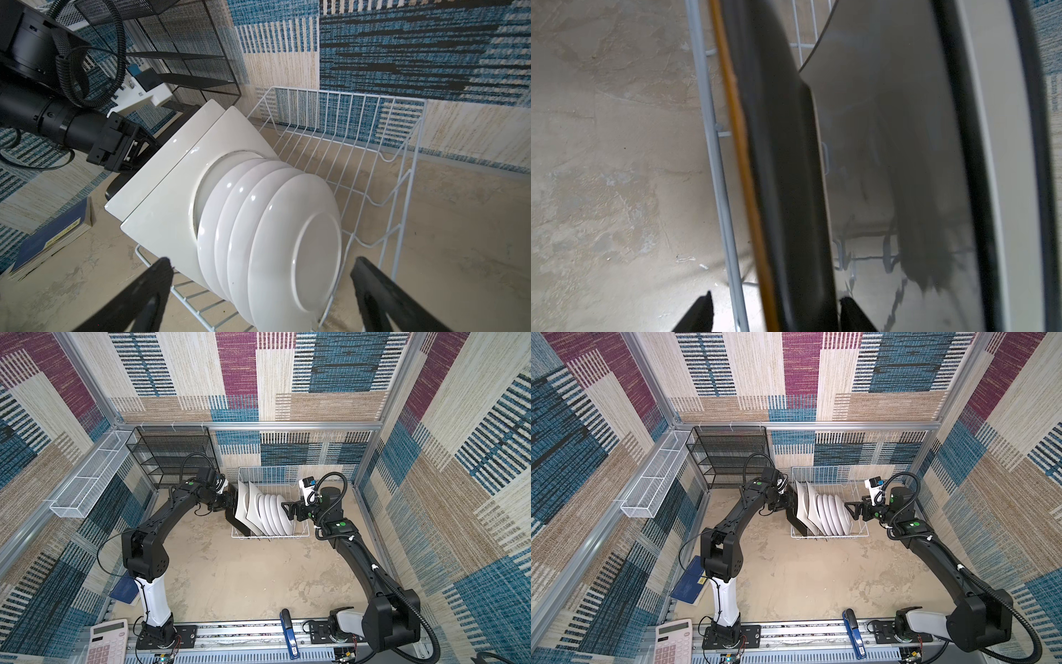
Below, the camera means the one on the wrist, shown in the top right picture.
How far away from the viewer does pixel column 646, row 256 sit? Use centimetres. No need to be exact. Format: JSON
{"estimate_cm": 20}
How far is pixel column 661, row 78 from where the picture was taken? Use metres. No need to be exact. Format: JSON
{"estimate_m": 0.21}
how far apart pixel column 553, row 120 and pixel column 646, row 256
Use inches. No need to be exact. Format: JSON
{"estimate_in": 5}
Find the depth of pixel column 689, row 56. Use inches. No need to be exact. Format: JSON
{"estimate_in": 9}
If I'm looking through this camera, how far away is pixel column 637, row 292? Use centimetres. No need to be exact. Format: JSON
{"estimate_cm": 20}
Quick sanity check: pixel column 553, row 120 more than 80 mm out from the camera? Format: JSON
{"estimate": true}
